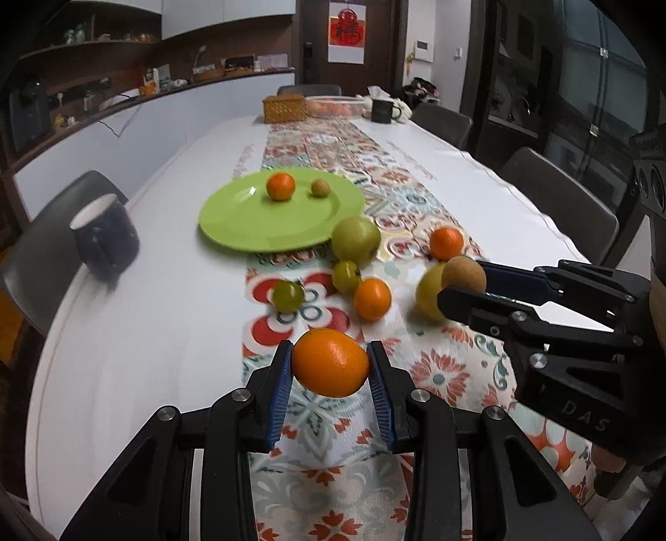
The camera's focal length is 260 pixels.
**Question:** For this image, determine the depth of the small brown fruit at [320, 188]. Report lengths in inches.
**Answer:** Somewhere near 13.3 in.

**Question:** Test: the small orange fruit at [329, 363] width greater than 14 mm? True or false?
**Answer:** True

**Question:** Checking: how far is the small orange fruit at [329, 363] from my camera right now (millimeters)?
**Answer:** I'd estimate 101 mm.

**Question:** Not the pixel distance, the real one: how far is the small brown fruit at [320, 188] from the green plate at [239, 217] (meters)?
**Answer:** Straight line: 0.116 m.

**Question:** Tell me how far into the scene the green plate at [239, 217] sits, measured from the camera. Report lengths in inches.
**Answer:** Maybe 12.3 in.

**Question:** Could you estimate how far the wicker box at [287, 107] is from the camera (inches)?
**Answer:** Maybe 29.8 in.

